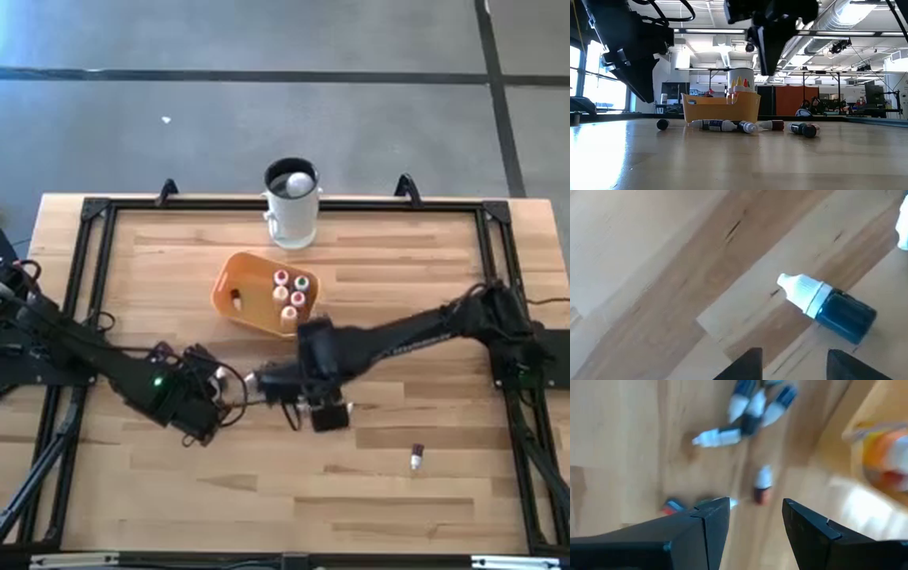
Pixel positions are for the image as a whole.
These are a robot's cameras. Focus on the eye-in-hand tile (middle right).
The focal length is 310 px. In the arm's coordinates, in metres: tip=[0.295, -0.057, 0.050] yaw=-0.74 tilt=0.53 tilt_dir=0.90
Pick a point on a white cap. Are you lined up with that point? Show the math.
White cap: at (804, 293)
Going straight down, the gripper lands at: (795, 365)
Error right in the image ~ 0.004 m
Error up in the image ~ 0.034 m
Image right, in the arm's axes = (cos(yaw), sin(yaw)) = (cos(-0.74), sin(-0.74)) = (0.738, -0.674)
Image up, in the arm's axes = (-sin(yaw), cos(yaw)) = (0.674, 0.738)
Move = error right * image right + error up * image up = 0.004 * (0.738, -0.674) + 0.034 * (0.674, 0.738) = (0.026, 0.022) m
Target = tip + move = (0.295, -0.057) + (0.026, 0.022) = (0.321, -0.035) m
Length of the move = sqrt(0.026**2 + 0.022**2) = 0.034 m
Lined up (within 0.02 m)? 0.034 >= 0.02, so no
